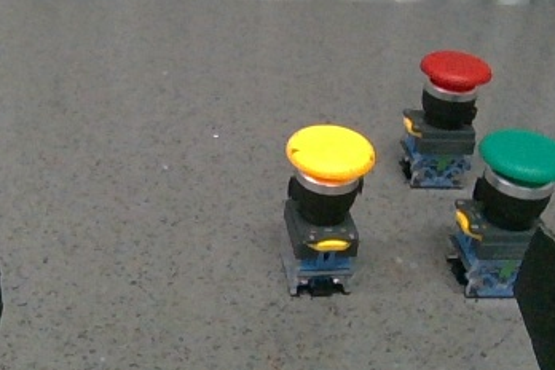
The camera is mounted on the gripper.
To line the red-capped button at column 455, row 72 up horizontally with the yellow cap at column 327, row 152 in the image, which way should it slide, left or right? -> Left
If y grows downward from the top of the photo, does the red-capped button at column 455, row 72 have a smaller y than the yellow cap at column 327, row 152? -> Yes
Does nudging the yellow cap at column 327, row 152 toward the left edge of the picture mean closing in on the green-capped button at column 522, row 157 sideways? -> No
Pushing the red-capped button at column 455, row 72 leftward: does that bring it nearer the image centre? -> Yes
